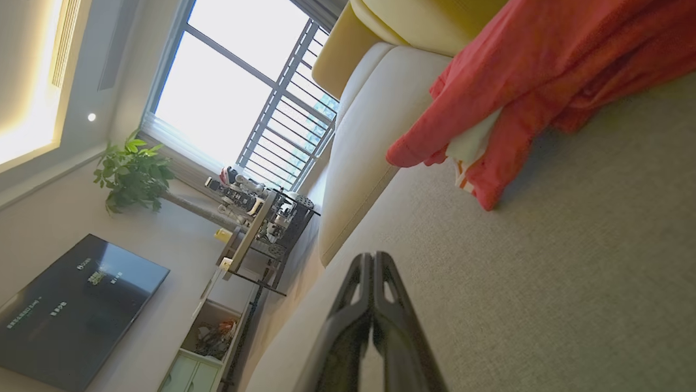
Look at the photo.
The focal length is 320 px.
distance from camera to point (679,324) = 0.110m
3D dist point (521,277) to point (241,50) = 3.731m
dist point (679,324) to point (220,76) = 3.898m
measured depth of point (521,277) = 0.179m
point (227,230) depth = 3.133m
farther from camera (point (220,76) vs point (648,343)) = Point (220,76)
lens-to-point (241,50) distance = 3.374m
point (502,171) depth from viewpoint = 0.204m
